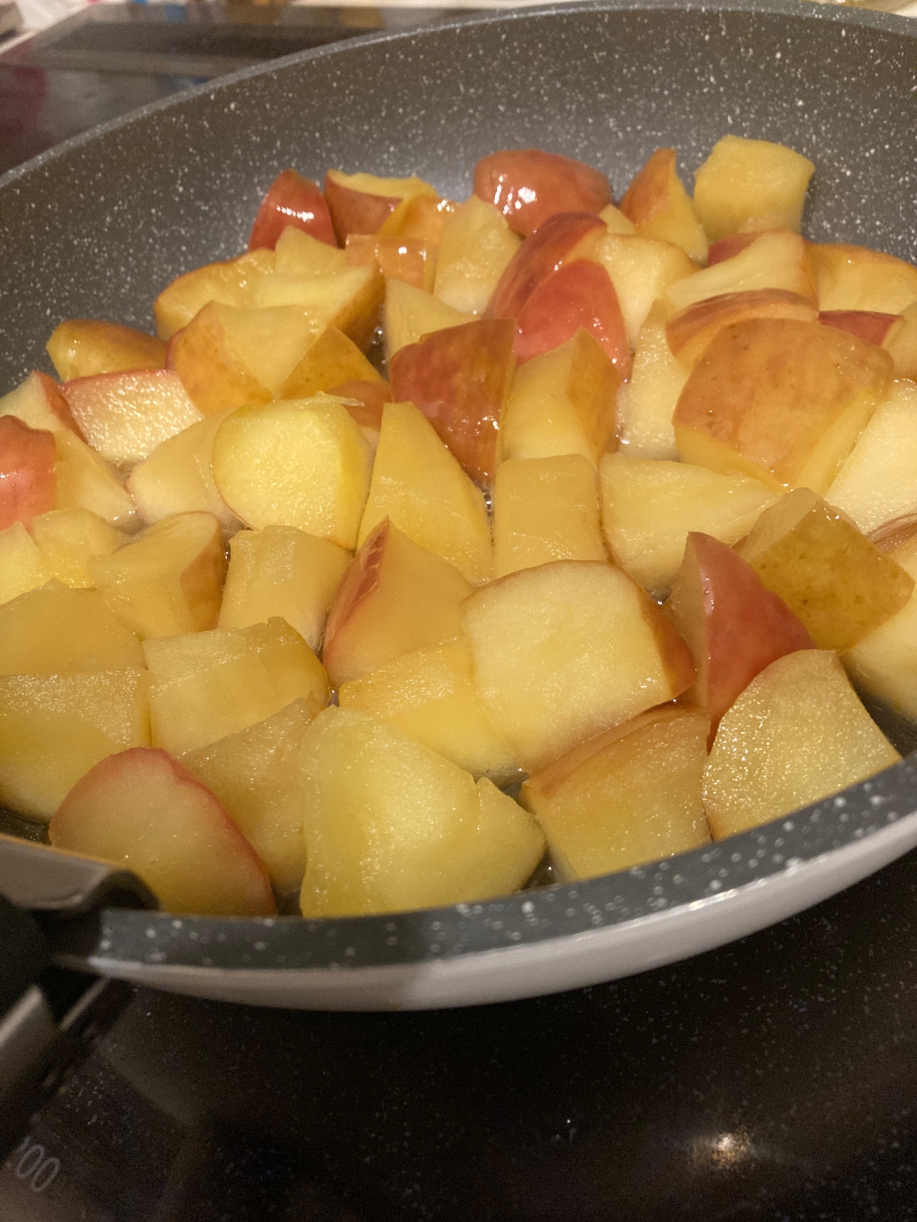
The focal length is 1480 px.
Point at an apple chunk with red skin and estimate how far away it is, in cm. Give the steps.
Position in the image: (165, 834)
Opposite edges: (77, 781), (275, 908)
Size in pixels = sqrt((275 - 77)**2 + (908 - 781)**2) = 235 px
Actual size ~ 3.6 cm
Depth = focal length * actual size / size in pixels = 1480 * 3.6 / 235 = 22.7 cm
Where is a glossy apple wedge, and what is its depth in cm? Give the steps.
Position in the image: (402, 823)
Opposite edges: (302, 782), (529, 875)
Size in pixels = sqrt((529 - 302)**2 + (875 - 782)**2) = 245 px
Actual size ~ 3.8 cm
Depth = focal length * actual size / size in pixels = 1480 * 3.8 / 245 = 23.0 cm
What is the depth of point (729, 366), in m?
0.291
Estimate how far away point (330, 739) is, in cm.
23.1
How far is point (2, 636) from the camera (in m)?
0.267
